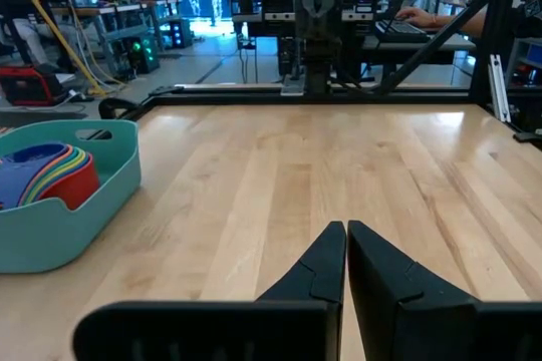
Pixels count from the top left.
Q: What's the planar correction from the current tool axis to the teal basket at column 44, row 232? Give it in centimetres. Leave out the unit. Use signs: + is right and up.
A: [-24.6, -7.8]
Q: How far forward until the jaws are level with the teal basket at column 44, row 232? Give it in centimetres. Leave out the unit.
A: 14.8
